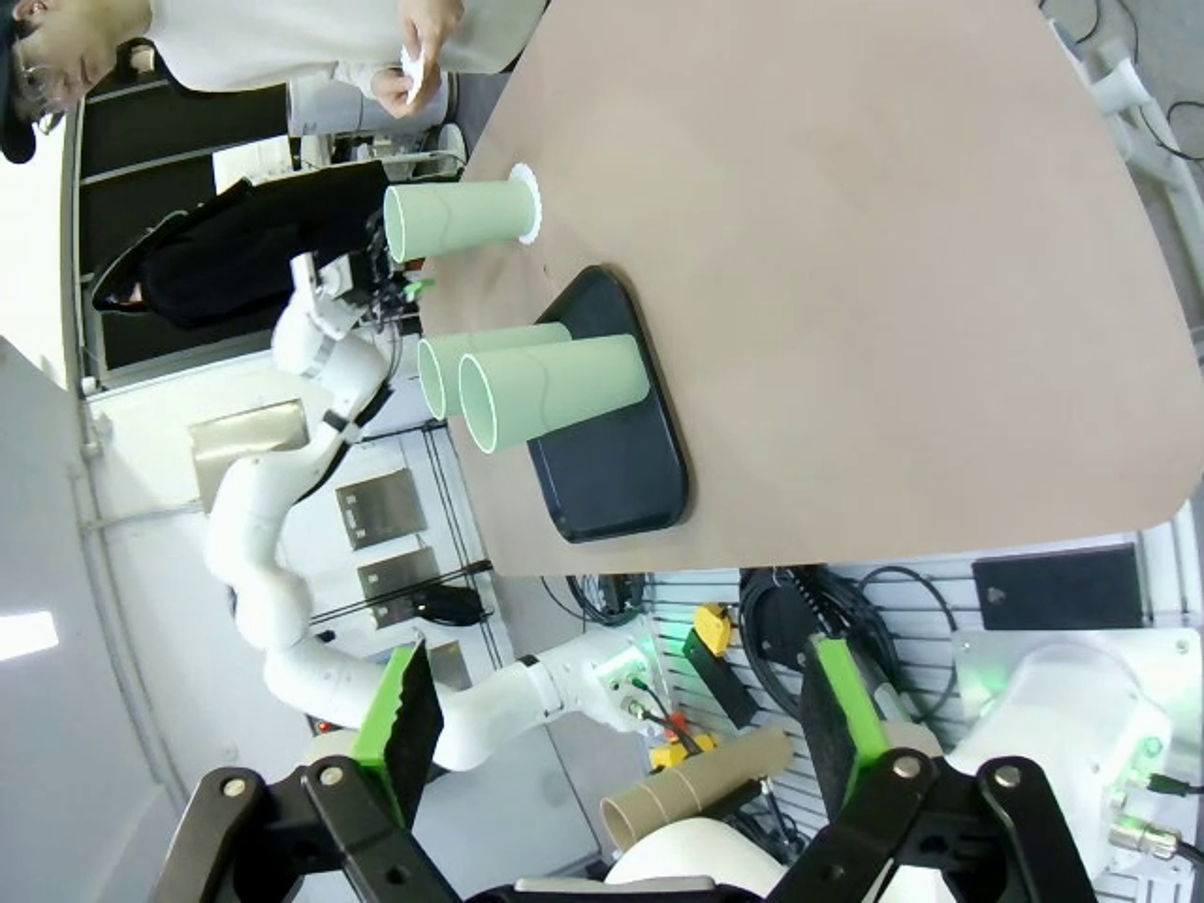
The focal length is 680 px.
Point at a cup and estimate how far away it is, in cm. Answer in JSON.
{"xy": [520, 394], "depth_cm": 54.7}
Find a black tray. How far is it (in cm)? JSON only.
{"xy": [612, 471], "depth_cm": 73.2}
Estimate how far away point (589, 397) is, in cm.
58.8
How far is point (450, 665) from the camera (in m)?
4.319
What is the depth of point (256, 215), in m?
2.093
